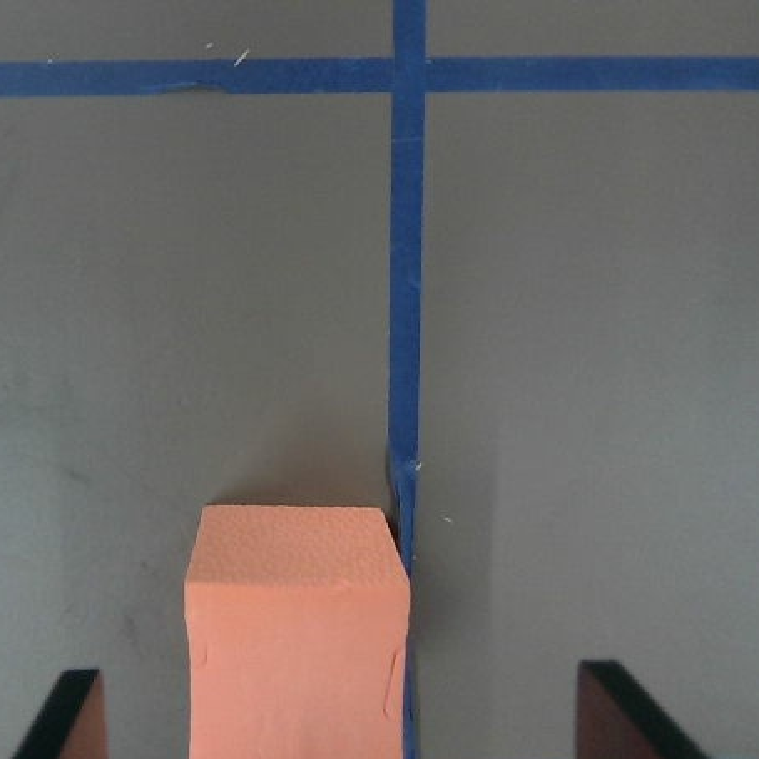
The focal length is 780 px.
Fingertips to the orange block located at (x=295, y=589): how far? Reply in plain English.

Measured at the fingertips, my distance to the orange block located at (x=295, y=589) is 4 cm.

